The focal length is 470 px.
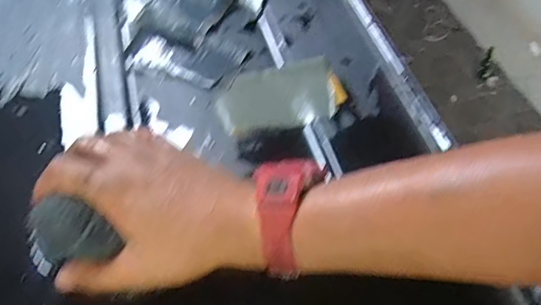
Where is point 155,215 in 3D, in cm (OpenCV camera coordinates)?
(-7.9, 4.3, 32.6)

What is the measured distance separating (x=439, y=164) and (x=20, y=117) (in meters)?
0.386

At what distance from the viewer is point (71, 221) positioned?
1.077 feet

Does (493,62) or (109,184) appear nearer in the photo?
(109,184)

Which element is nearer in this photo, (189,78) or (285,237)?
(285,237)

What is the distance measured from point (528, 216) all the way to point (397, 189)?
7.3 centimetres

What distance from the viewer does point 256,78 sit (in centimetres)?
46.3

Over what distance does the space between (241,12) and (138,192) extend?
0.271m

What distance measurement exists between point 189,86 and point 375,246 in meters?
0.255

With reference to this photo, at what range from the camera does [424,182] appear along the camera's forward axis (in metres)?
0.285

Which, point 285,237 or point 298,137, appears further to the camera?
point 298,137

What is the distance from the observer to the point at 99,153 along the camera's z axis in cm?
35.2

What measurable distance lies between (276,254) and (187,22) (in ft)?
0.965

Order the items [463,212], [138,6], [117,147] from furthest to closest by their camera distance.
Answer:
[138,6] → [117,147] → [463,212]

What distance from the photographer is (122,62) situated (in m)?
0.489

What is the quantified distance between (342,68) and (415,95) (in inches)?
3.99

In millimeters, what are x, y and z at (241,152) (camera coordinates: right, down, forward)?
(-26, 0, 417)

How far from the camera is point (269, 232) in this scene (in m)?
0.317

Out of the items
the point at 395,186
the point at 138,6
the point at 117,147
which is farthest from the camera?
the point at 138,6

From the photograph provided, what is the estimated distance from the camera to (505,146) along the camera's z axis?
0.893 feet

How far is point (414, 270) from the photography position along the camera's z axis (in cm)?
29.0

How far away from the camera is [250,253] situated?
1.048ft

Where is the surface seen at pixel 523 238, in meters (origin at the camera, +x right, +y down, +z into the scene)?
(0.136, 0.046, 0.255)
